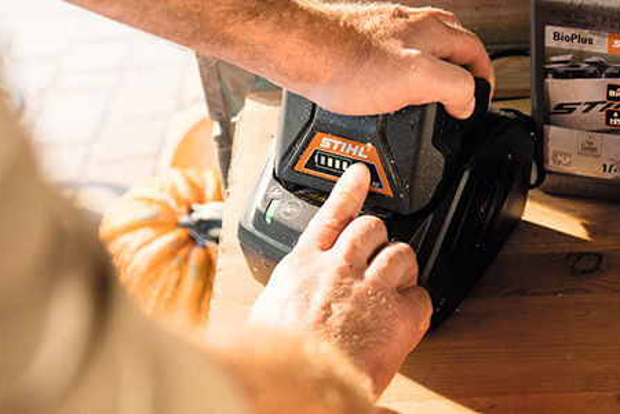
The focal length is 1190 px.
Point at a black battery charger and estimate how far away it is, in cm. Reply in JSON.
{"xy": [407, 185], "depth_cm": 69.8}
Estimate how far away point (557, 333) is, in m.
0.71
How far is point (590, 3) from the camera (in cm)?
70.3
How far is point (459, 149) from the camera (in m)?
0.71
